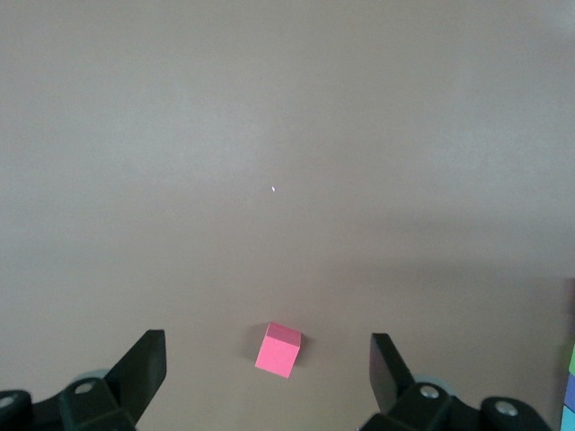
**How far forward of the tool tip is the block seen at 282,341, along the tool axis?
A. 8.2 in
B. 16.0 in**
B

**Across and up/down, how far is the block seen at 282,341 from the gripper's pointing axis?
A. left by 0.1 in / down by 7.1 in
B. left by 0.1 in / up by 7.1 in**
A

